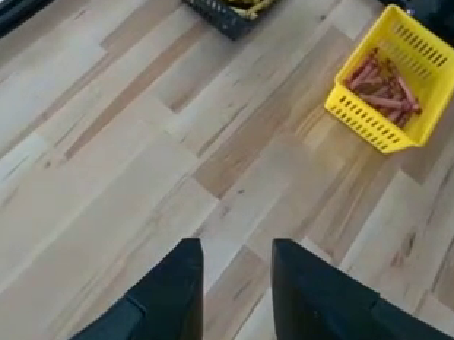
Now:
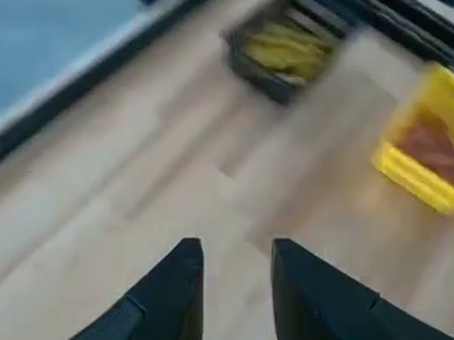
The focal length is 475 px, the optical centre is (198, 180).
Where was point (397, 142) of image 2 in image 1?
[347, 82]
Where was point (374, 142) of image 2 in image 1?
[323, 81]
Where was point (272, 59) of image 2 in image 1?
out of view
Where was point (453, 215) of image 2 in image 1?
[395, 155]
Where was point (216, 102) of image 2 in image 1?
[164, 34]
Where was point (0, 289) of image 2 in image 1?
out of view
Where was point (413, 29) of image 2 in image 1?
out of view
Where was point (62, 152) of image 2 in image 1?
out of view
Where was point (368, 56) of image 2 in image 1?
out of view
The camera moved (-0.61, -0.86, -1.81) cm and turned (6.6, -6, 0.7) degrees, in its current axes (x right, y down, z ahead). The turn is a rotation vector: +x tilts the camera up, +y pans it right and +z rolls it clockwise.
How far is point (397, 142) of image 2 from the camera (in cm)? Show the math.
In image 1: (347, 82)
Lens distortion: small
Without the rotation = (347, 82) rotated by (-6.6, 6, -0.7) degrees = (400, 133)
Disparity in y = 133 − 142 = -9 px, too small to triangulate
Depth ≈ 53.9 cm
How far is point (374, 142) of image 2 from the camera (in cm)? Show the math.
In image 1: (323, 81)
Lens distortion: small
Without the rotation = (323, 81) rotated by (-6.6, 6, -0.7) degrees = (374, 133)
Disparity in y = 133 − 142 = -9 px, too small to triangulate
Depth ≈ 56.1 cm
